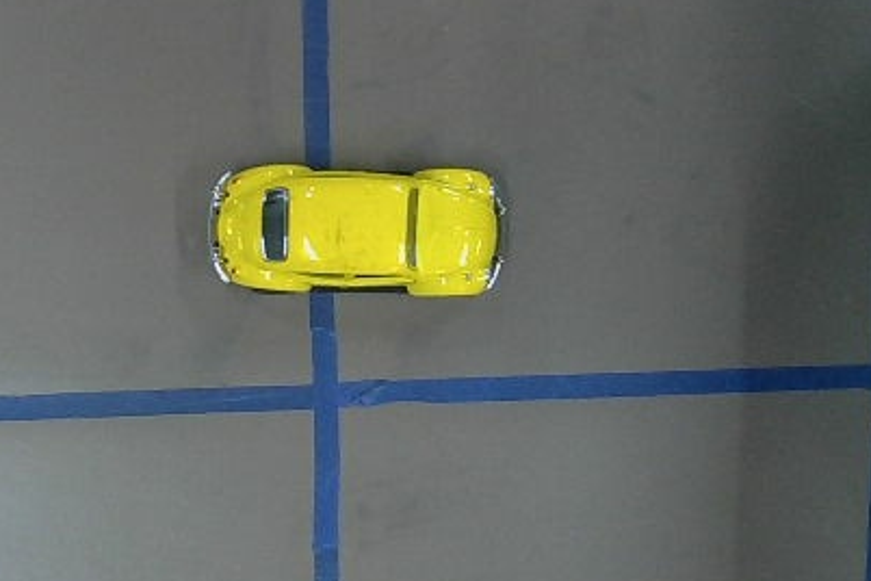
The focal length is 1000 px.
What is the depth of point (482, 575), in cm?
41.8
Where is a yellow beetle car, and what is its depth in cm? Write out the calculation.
Position in the image: (295, 228)
Opposite edges: (208, 227), (499, 234)
Size in pixels = sqrt((499 - 208)**2 + (234 - 227)**2) = 291 px
True size ~ 11.1 cm
Distance from the camera = focal length * true size / size in pixels = 1000 * 11.1 / 291 = 38.1 cm
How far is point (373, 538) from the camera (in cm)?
41.2
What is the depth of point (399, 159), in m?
0.396
